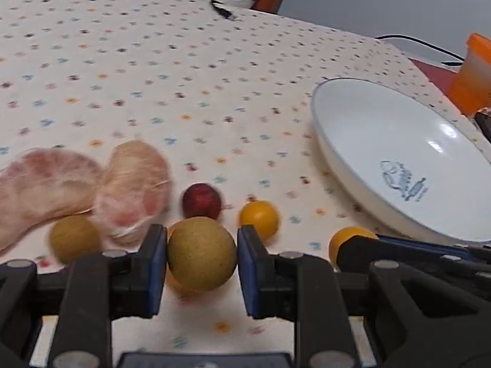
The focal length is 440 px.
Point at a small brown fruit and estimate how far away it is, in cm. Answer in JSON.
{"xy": [74, 237], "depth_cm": 20.0}
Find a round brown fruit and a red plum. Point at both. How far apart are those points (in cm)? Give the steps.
Round brown fruit: pixel (199, 254), depth ≈ 13.6 cm
Red plum: pixel (201, 201), depth ≈ 24.9 cm
Offset across the image ≈ 0.1 cm
Depth offset = 24.9 − 13.6 = 11.3 cm
Total distance = √(offset across the image² + depth offset²) = √(0.1² + 11.3²) = 11.3 cm
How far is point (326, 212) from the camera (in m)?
0.301
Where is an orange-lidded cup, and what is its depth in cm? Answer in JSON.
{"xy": [484, 81], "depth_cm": 52.9}
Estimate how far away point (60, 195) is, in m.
0.227
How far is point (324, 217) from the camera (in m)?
0.296
